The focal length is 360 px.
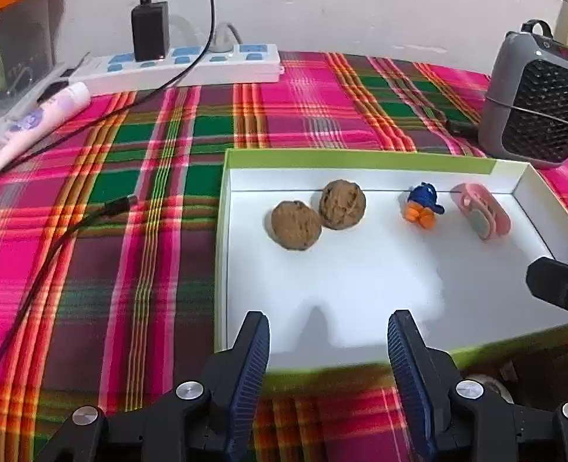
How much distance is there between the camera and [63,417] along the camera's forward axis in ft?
0.445

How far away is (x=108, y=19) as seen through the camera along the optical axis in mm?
444

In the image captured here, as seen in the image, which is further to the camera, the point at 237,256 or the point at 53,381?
the point at 237,256

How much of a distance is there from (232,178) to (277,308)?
0.097m

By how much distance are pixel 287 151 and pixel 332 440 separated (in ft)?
0.553

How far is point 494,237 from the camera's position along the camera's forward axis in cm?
23.0

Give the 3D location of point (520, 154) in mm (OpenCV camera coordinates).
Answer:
(224, -74, 287)

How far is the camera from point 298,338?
175mm

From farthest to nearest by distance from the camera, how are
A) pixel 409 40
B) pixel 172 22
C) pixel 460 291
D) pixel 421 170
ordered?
pixel 409 40 > pixel 172 22 > pixel 421 170 > pixel 460 291

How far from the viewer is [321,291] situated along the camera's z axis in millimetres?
195

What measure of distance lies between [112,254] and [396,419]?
0.603ft

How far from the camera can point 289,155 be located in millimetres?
230

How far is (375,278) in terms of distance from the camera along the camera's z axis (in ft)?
0.666

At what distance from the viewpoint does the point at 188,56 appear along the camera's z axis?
38.1cm

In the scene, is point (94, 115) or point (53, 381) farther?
point (94, 115)

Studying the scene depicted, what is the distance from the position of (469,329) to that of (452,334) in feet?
0.041

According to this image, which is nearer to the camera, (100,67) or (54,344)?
(54,344)

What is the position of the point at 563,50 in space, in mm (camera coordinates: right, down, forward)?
(246, -166, 223)

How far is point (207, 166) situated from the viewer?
0.268 m

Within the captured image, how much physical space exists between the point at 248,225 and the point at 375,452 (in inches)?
5.89

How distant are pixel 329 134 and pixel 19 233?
0.267m

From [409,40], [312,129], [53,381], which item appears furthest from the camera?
[409,40]

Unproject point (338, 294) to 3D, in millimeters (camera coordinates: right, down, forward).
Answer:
(29, 35, 195)
